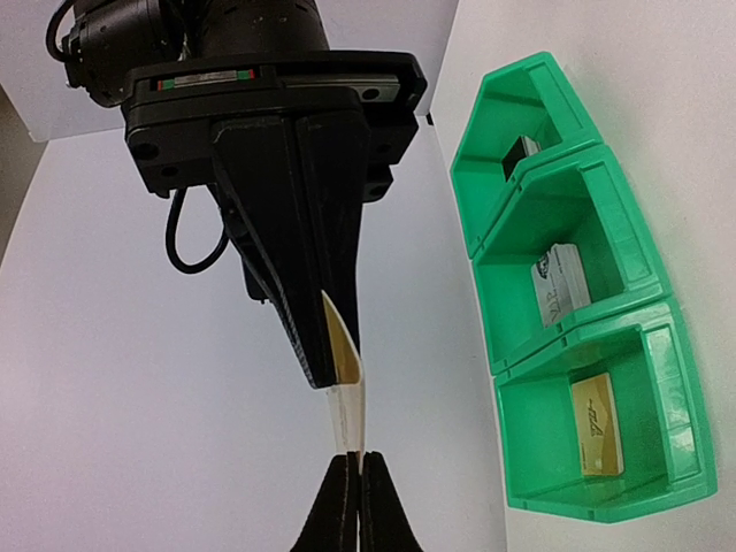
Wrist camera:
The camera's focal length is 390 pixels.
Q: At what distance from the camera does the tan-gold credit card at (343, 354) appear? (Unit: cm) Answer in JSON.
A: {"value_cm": 10.5}
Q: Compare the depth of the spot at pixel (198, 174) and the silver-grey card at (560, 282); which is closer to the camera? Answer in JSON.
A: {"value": "spot at pixel (198, 174)"}
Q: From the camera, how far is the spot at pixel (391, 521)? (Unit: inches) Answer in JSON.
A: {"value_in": 2.5}
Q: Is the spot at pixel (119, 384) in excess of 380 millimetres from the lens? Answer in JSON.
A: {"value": true}
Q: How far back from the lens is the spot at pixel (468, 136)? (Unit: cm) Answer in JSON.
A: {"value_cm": 38.4}
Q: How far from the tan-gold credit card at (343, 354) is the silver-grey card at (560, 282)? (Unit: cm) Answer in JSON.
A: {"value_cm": 27.4}
